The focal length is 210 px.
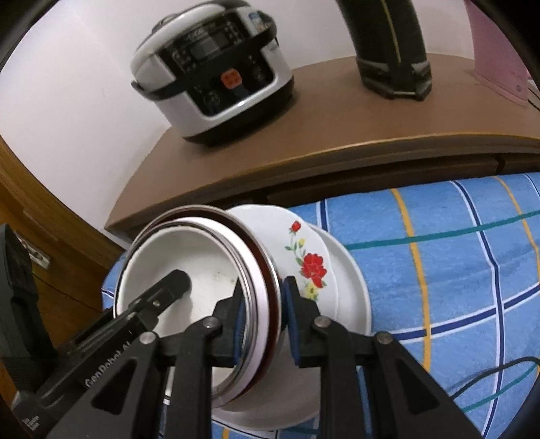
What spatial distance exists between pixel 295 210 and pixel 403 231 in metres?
0.113

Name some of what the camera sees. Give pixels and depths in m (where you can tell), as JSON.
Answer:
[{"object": "plain white plate", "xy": [351, 290], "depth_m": 0.143}, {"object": "white bowl", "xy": [176, 267], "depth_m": 0.155}, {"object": "thin cable", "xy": [495, 369]}]

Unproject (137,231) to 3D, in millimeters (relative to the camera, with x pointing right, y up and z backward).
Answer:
(-254, -3, -361)

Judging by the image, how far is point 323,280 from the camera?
12.7cm

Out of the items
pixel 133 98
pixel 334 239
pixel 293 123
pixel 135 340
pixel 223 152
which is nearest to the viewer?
pixel 135 340

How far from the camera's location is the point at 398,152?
0.158 m

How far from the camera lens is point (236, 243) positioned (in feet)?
0.356

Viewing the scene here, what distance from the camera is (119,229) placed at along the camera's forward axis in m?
0.355

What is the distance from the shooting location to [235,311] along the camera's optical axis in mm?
86

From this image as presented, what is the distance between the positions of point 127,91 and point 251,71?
0.495 metres

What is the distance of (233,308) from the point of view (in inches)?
3.47

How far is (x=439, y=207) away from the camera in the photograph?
0.461ft

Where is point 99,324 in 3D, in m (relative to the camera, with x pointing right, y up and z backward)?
(-0.134, -0.077, -0.115)

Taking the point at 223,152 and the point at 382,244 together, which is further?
the point at 223,152

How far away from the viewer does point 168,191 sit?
0.278 m

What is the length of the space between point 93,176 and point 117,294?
38.7 centimetres

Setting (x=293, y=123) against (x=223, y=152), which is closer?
(x=293, y=123)

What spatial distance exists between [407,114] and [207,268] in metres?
0.254
